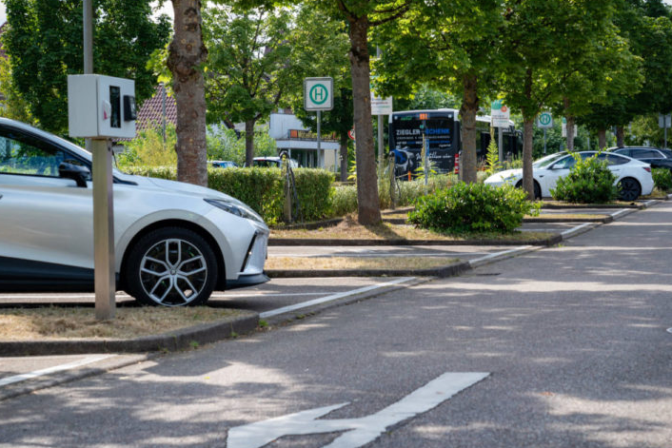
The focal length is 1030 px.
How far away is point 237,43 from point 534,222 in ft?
81.6

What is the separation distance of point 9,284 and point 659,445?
6.09 metres

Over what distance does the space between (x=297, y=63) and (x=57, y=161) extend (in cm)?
3672

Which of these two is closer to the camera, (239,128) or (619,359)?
(619,359)

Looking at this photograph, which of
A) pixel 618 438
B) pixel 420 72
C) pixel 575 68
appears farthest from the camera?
pixel 575 68

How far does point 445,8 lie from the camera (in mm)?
18252

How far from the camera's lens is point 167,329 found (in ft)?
25.9

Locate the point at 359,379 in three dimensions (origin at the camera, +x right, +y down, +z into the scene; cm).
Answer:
(14, 95, 629)

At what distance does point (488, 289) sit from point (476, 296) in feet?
2.10

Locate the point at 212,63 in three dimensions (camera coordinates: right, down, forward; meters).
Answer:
(-5.37, -7.00, 44.68)

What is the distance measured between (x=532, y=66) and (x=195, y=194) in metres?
17.3

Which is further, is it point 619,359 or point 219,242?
point 219,242

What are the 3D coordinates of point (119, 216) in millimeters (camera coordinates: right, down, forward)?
(-1894, -67, 8995)

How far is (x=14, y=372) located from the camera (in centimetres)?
677

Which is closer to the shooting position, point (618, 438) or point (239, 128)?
point (618, 438)

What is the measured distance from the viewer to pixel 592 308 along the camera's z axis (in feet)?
30.9

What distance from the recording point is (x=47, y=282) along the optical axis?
8.99 m

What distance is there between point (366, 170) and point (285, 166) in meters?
2.47

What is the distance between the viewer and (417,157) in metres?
42.0

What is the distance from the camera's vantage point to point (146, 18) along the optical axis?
1585 inches

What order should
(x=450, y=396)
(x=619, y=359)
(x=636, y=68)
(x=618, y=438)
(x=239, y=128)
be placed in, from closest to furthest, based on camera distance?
(x=618, y=438) → (x=450, y=396) → (x=619, y=359) → (x=636, y=68) → (x=239, y=128)

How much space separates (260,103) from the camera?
4483 centimetres

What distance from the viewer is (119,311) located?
8.65 m
